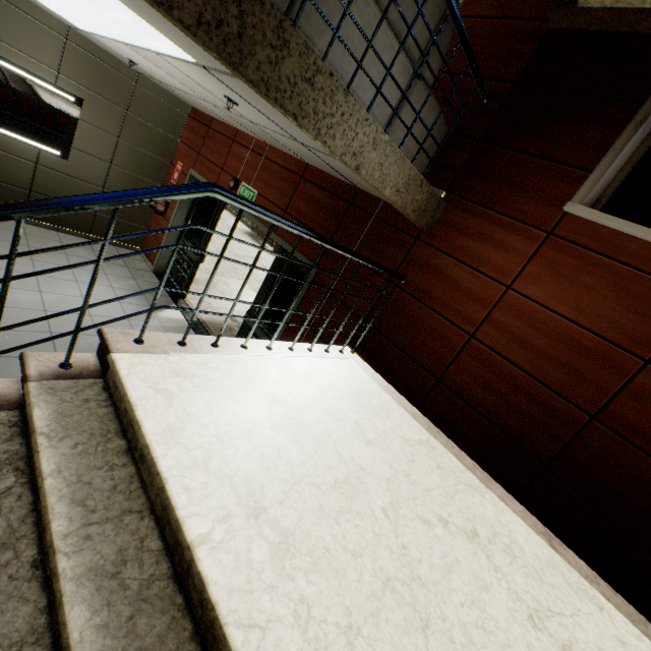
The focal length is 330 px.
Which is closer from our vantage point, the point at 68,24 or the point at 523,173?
the point at 523,173

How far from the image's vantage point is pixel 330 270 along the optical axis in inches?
155

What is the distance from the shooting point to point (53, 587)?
1.09 metres

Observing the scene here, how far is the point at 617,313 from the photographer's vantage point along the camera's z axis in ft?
7.50

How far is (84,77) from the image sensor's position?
17.7ft

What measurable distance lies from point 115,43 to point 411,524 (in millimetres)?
5512

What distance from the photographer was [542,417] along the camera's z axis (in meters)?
2.50

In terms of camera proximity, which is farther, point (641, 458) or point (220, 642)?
point (641, 458)

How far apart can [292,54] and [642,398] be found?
116 inches

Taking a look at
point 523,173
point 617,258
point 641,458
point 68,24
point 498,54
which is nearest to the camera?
point 641,458

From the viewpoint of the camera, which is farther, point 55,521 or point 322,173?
point 322,173

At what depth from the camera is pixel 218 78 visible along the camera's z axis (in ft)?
7.73

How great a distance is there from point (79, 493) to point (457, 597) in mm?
1639

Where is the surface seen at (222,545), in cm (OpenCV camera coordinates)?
(-36, 77, 114)

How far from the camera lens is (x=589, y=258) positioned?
7.91 feet

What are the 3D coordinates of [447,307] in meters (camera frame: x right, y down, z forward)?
(1.13, -0.17, 3.03)

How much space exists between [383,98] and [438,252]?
1.40 metres

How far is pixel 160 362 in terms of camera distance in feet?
5.92

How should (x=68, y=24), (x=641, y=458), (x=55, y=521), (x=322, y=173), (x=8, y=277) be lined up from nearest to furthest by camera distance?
1. (x=55, y=521)
2. (x=8, y=277)
3. (x=641, y=458)
4. (x=322, y=173)
5. (x=68, y=24)

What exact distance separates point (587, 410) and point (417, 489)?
1.41 meters

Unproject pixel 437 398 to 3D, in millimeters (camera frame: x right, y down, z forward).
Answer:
(1037, 671, 3004)

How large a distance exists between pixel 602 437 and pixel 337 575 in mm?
2154

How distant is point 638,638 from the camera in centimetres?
187
